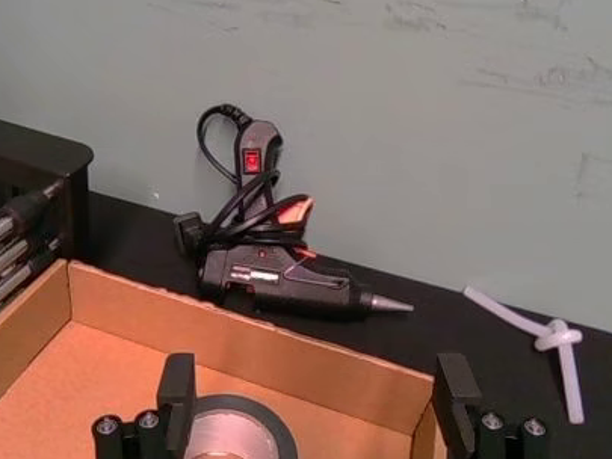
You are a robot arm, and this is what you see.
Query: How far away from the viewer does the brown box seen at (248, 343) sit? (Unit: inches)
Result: ~11.7 in
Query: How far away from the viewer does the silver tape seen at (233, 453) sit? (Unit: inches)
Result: ~10.7 in
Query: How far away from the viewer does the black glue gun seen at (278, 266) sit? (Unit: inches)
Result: ~13.6 in
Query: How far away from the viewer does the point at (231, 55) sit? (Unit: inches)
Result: ~13.6 in
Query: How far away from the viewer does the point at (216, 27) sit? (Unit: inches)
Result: ~13.3 in
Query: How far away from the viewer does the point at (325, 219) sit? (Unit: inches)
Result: ~15.3 in
